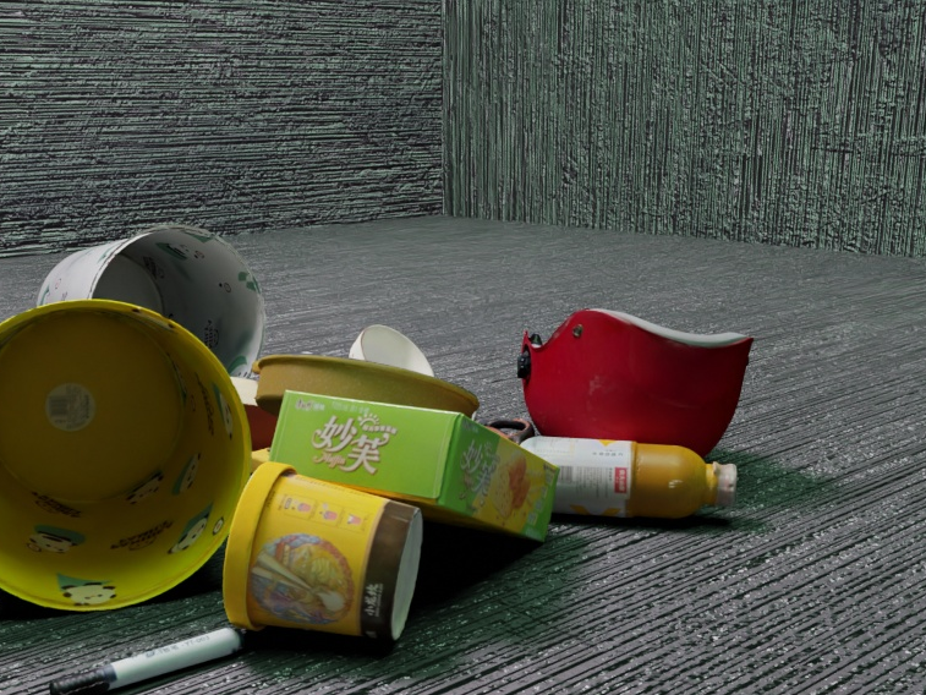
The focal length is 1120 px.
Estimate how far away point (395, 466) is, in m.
0.861
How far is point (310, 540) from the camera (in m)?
0.723
